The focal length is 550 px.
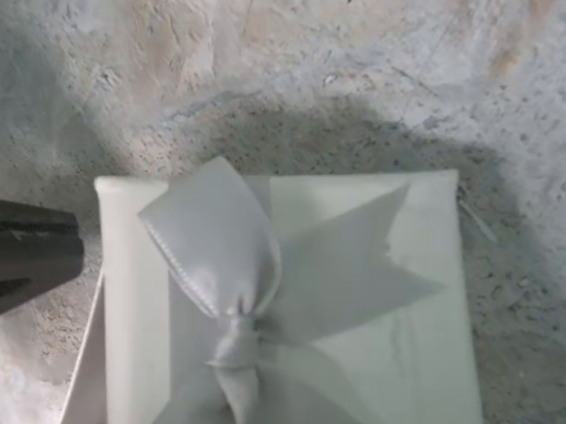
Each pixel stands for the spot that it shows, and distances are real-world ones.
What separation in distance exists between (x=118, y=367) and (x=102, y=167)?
0.081 m

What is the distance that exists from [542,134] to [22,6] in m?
0.152

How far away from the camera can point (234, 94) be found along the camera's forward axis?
0.512ft

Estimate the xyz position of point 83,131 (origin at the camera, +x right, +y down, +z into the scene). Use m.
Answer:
(-0.063, -0.024, 0.170)

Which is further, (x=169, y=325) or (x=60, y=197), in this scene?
(x=60, y=197)

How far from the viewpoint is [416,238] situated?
11.7 centimetres

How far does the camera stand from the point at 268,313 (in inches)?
4.15

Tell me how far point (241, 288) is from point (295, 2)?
81 millimetres

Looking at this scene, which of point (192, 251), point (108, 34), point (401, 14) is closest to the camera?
point (192, 251)

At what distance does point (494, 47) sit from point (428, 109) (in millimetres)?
17

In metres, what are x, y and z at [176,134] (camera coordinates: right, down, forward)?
(-0.031, -0.020, 0.161)

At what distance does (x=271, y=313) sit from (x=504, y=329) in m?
0.059

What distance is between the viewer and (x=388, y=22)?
14.6cm

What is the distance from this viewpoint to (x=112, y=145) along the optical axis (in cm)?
16.6

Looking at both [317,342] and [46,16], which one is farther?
[46,16]

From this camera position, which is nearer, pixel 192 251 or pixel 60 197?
pixel 192 251

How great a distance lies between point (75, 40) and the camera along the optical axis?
0.171 meters

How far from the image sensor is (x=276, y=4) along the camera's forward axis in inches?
6.06

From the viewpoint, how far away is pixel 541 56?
0.451ft

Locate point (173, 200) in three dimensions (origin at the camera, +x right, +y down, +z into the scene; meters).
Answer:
(-0.022, -0.002, 0.106)

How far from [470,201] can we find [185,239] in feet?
0.226

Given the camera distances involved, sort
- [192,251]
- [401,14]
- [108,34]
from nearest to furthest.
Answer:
[192,251], [401,14], [108,34]

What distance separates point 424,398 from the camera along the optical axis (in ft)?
0.354
